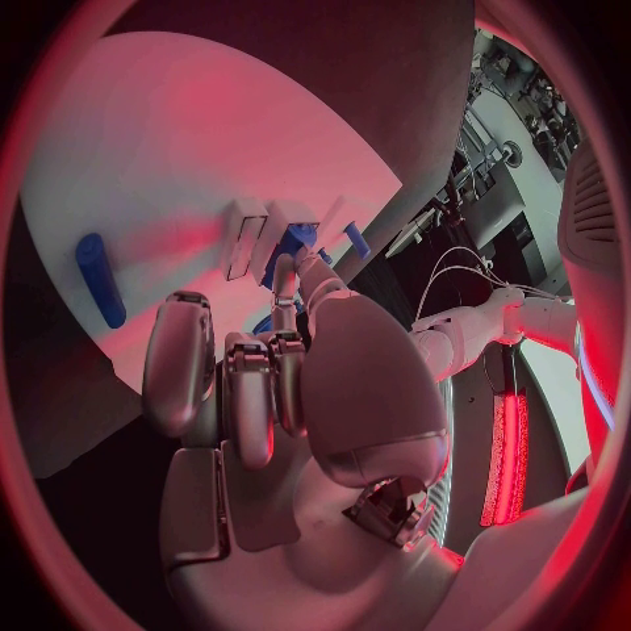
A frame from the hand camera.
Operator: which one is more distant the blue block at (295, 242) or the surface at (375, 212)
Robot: surface at (375, 212)
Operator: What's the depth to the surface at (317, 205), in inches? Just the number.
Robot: 6.1
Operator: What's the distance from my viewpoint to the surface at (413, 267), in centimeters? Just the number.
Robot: 214.6
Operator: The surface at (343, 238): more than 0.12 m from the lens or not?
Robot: Yes.
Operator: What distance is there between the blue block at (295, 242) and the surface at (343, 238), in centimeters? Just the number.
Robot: 15.6
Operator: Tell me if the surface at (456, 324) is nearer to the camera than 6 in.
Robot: No.
